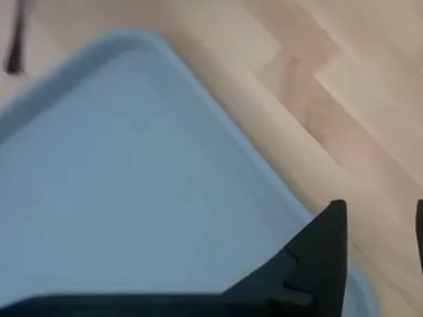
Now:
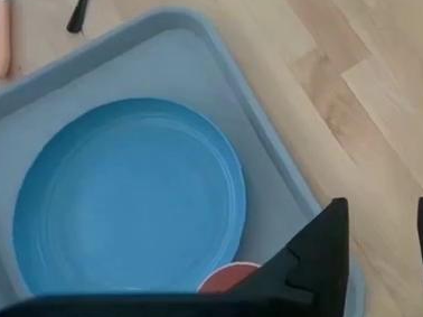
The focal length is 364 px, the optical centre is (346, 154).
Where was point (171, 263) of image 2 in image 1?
hidden
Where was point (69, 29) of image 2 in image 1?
[9, 70]
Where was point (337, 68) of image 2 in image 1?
[308, 69]
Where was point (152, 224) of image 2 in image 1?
[140, 266]
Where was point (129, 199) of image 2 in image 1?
[110, 245]
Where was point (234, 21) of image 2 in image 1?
[189, 35]
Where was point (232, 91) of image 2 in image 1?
[200, 111]
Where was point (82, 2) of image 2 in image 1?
[18, 39]
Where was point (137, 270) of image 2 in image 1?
hidden
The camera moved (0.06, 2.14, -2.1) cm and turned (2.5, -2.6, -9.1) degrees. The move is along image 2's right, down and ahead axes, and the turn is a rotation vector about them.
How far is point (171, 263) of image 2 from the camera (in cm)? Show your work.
Same point in image 1: hidden, so can't triangulate
Estimated depth ≈ 39.2 cm
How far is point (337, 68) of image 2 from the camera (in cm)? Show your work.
Same point in image 1: (308, 69)
Lens distortion: small
Without the rotation = (308, 69) rotated by (-2.5, 2.6, 9.1) degrees = (337, 82)
Disparity in y = 82 - 68 = 14 px
Pixels from centre = 82 - 154 = -72 px
Depth = (focal length · move down - pixels from centre · move ahead) / disparity = (364 · 2.14 - (-72) · (-2.1)) / 14 = (778.96 - 151.2) / 14 = 627.76 / 14 = 44.8 cm
